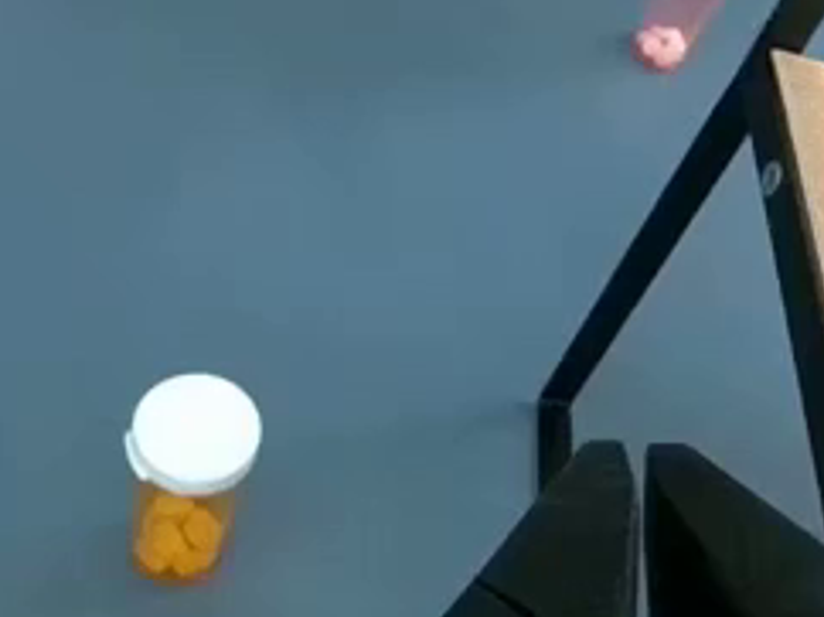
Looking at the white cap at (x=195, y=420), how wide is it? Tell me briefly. Approximately 0.027 m.
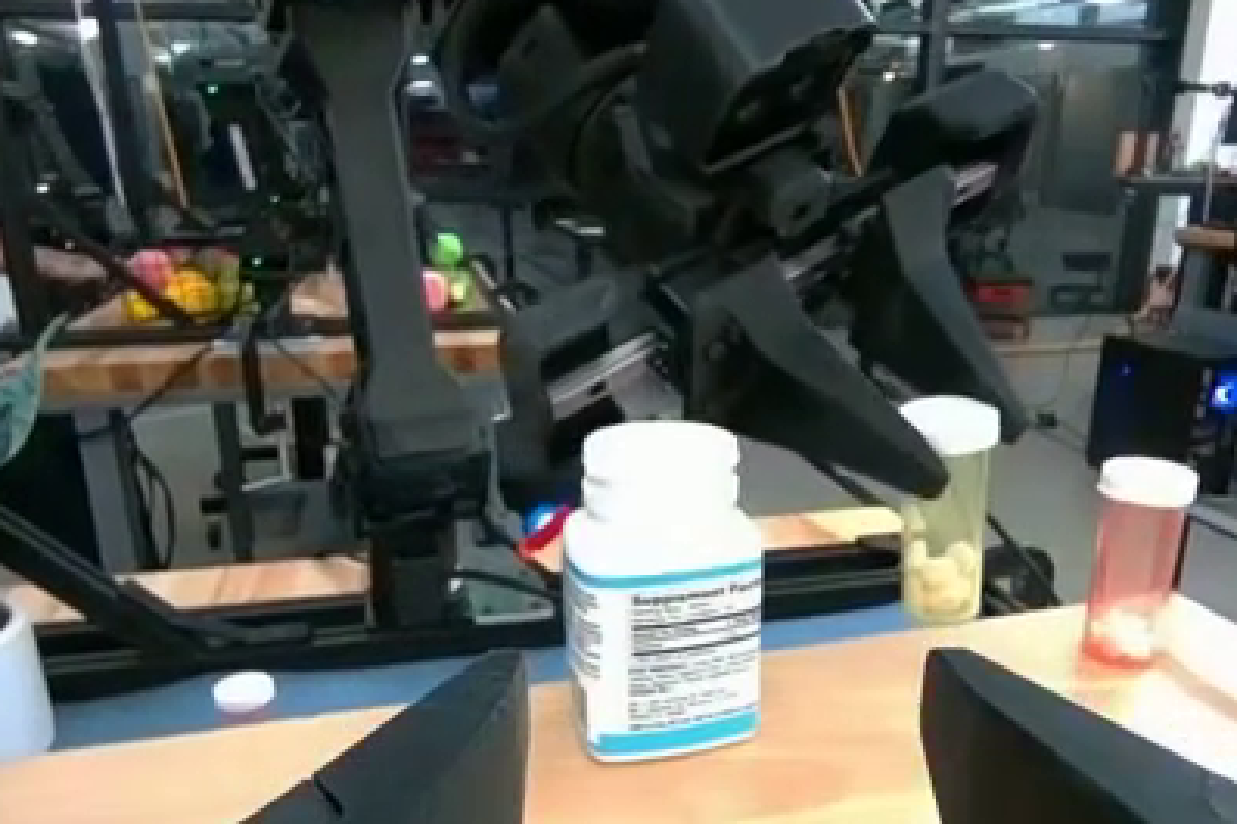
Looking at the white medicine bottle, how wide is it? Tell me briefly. Approximately 0.050 m.
